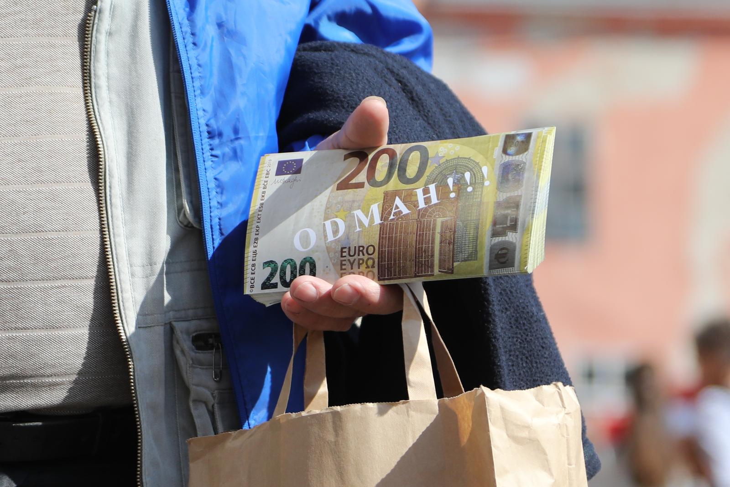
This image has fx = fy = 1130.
[request] depth of the 200 euro banknote at (399, 212)
[reply] 0.551m.
[request] From the camera, how far is the navy blue knit coat?
[reply] 0.618m.
[request] How far off is the spot at pixel (222, 104) from whoever took this picture?
[reply] 0.610m.
[request] Find the distance between the spot at pixel (298, 126) and the camera.
[reply] 0.640m.
